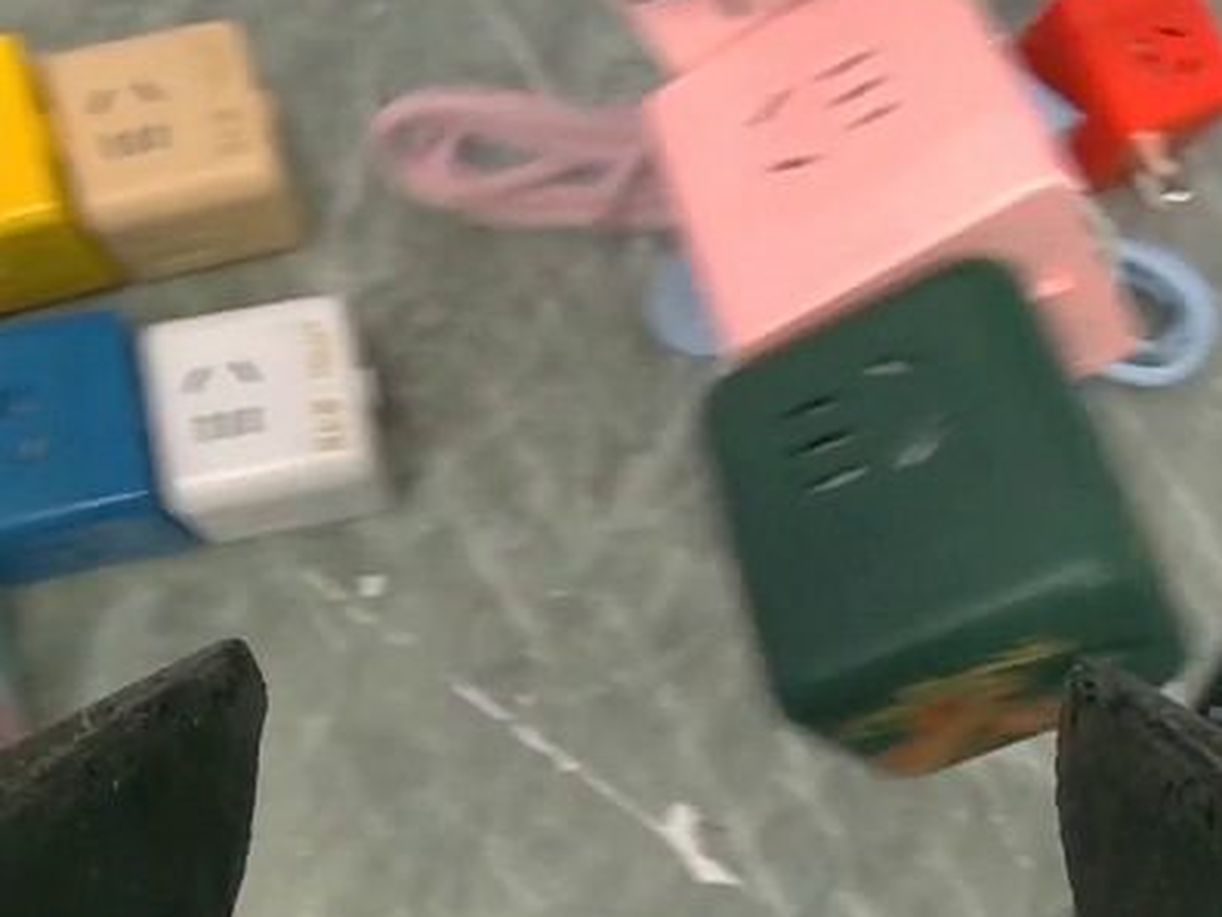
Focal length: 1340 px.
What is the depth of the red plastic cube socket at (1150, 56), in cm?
48.9
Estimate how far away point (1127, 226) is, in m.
0.517
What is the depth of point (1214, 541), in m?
0.495
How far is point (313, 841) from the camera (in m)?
0.408
